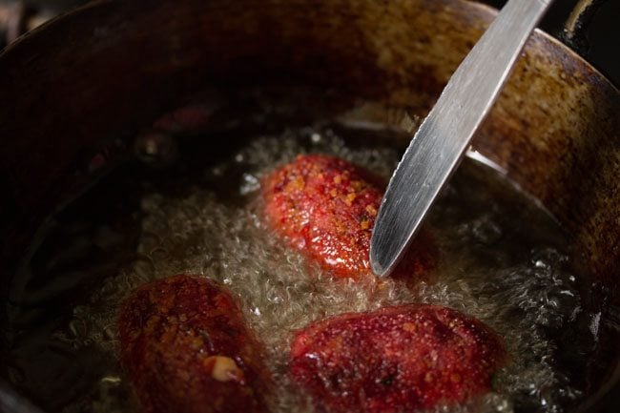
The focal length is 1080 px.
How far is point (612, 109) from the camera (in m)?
0.411
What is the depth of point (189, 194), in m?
0.460
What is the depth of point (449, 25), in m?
0.451
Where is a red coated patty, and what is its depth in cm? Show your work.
Pixel: (335, 216)
Edge pixels: (270, 174), (423, 273)
Span in the image = sqrt((423 - 270)^2 + (273 - 174)^2) = 182 px
Physical span ≈ 7.0 cm
Distance from the camera = focal length * physical span / span in the image = 1080 * 7.0 / 182 = 41.5 cm
